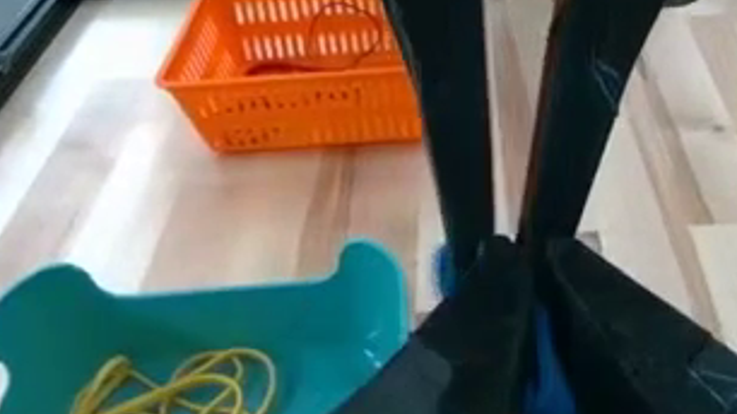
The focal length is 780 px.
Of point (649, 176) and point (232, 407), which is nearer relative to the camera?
point (232, 407)

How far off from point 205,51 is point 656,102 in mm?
267

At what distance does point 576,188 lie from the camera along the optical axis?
0.119 metres

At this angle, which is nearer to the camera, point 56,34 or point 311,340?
point 311,340

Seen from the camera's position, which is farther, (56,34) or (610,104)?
(56,34)

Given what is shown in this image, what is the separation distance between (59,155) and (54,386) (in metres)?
0.188

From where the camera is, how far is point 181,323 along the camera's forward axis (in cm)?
33.6

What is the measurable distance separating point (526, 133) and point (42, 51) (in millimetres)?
349

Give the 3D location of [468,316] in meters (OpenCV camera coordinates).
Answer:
(0.011, 0.011, 0.081)

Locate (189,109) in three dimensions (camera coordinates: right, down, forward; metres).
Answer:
(-0.093, -0.053, 0.426)

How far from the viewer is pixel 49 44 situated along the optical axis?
0.576m

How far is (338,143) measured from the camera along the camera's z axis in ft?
1.448

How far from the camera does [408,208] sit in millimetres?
403

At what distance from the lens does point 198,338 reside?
339mm

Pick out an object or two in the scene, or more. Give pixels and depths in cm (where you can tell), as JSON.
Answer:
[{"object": "blue band", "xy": [545, 395]}, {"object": "teal basket", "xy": [174, 357], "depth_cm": 34.3}, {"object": "orange basket", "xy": [295, 66]}]

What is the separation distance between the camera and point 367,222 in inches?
15.68

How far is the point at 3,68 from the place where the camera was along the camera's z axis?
522 mm

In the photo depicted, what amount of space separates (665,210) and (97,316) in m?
0.261
